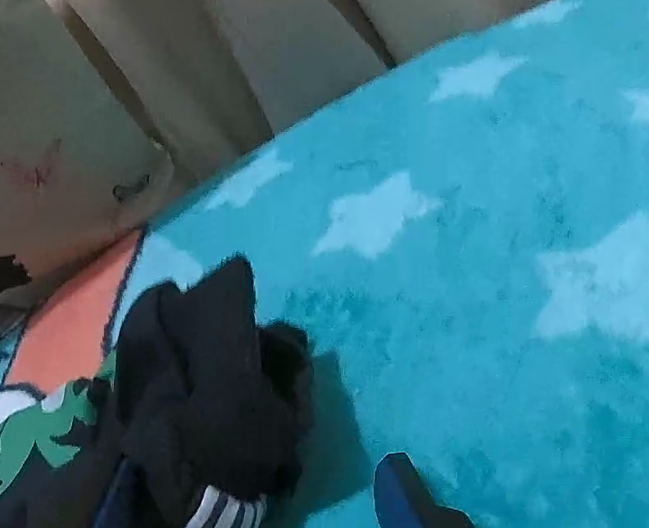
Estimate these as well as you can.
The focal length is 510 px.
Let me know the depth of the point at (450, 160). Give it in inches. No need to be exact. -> The point at (450, 160) sits about 9 inches away.
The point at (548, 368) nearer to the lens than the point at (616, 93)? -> Yep.
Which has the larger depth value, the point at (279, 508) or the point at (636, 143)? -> The point at (636, 143).
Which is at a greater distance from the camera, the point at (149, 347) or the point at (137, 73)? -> Farther: the point at (137, 73)
